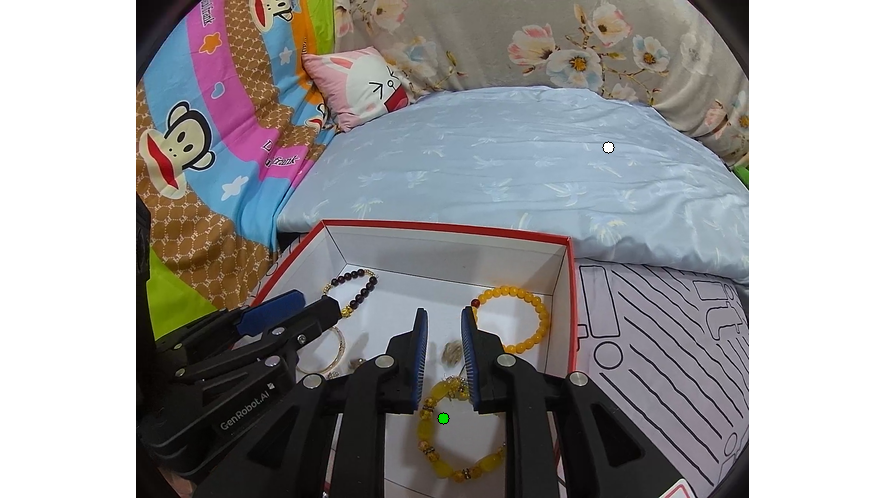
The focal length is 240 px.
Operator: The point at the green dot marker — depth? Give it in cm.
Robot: 13.3
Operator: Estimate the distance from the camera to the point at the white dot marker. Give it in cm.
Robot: 32.0
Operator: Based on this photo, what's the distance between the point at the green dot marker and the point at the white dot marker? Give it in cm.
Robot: 46.9
